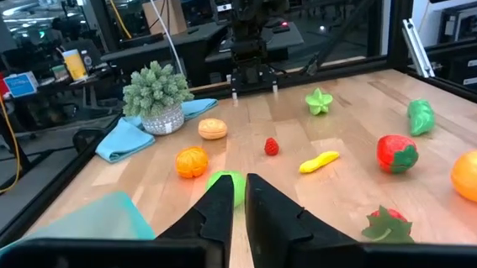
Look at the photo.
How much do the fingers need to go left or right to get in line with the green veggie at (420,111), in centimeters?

Right 29.4 centimeters

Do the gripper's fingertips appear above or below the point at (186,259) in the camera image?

Above

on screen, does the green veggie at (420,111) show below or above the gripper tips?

Above

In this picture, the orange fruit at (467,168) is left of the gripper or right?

Right

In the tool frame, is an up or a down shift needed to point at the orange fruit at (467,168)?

Down

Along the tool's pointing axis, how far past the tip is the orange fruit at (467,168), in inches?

5.7 inches

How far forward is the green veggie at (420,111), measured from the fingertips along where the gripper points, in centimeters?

29.5 centimeters

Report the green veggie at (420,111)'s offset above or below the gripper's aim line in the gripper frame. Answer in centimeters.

Down 4.3 centimeters

